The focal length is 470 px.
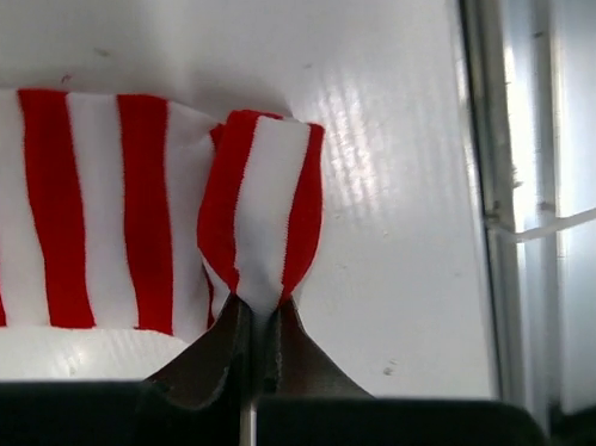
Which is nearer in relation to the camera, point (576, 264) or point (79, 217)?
point (79, 217)

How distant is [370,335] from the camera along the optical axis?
0.630ft

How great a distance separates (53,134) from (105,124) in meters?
0.016

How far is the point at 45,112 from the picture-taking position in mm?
138

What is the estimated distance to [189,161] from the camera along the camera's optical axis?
14.6cm

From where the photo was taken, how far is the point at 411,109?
0.164 meters

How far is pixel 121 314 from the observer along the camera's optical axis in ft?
0.514

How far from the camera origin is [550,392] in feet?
0.715

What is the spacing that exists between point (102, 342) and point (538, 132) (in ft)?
0.590

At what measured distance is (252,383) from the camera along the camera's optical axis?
8.4 centimetres

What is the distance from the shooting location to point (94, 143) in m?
0.142

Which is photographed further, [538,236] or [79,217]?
[538,236]

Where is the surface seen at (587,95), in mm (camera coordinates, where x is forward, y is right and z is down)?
(173, 105, -46)

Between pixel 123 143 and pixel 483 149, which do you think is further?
pixel 483 149

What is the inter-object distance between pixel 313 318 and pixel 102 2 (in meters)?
0.129

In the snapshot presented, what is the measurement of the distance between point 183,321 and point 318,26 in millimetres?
106

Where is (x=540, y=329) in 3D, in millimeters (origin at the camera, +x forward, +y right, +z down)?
(205, 106, 47)

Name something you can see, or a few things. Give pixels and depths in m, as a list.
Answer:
- striped sock (62, 220): 0.146 m
- white table (383, 100): 0.162 m
